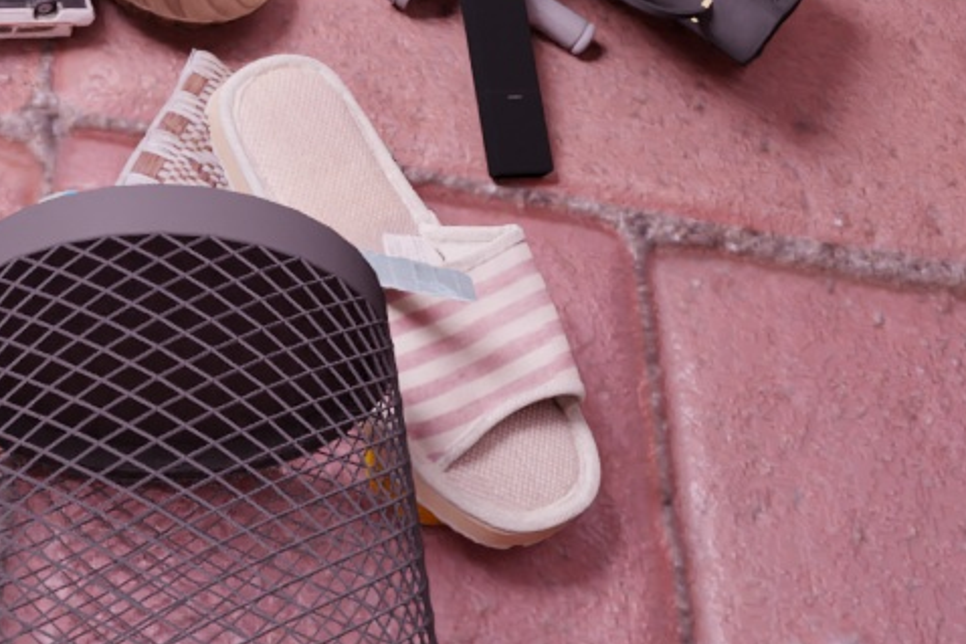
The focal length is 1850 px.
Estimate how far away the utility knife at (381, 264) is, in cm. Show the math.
Opposite edges: (43, 201), (473, 289)
Actual size across the line of sight: about 19.6 cm
Size in pixels = sqrt((473 - 43)^2 + (289 - 201)^2) = 439 px
Distance = focal length * actual size / size in pixels = 1850 * 19.6 / 439 = 82.6 cm
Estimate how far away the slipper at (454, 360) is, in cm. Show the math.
Opposite edges: (278, 54), (566, 527)
Actual size across the line of sight: about 25.7 cm
Size in pixels = sqrt((566 - 278)^2 + (527 - 54)^2) = 554 px
Distance = focal length * actual size / size in pixels = 1850 * 25.7 / 554 = 85.8 cm
